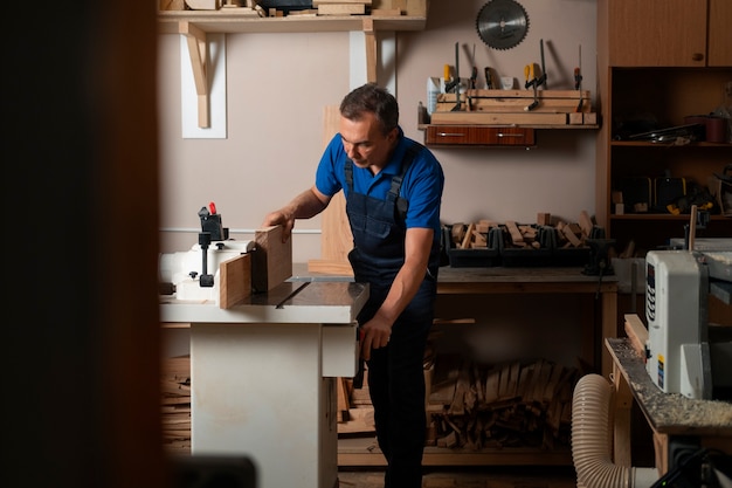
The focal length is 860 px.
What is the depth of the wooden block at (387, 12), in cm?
439.8
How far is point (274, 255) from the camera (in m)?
2.832
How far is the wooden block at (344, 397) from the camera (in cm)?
423.4
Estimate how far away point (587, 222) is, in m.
4.520
